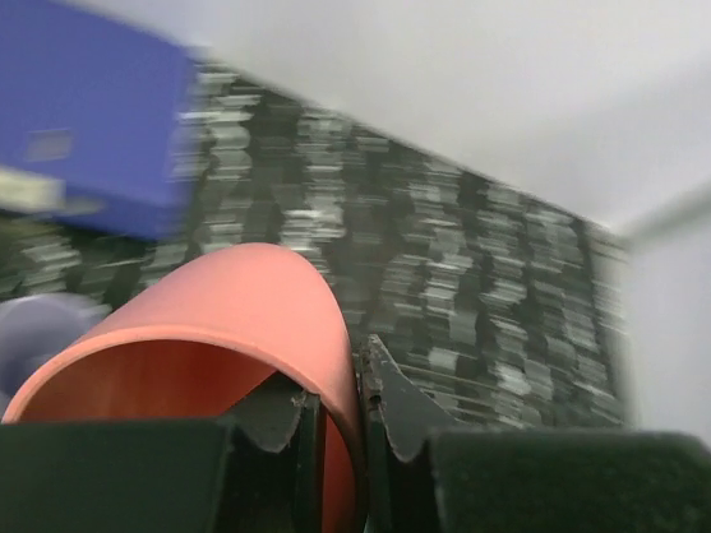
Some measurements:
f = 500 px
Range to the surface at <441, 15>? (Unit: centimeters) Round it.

Somewhere near 60 cm.

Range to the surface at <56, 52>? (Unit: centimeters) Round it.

Somewhere near 53 cm.

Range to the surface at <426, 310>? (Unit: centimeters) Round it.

Somewhere near 68 cm.

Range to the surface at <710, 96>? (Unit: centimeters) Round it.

Somewhere near 68 cm.

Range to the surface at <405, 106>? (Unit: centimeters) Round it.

Somewhere near 73 cm.

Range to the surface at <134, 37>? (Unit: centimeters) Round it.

Somewhere near 60 cm.

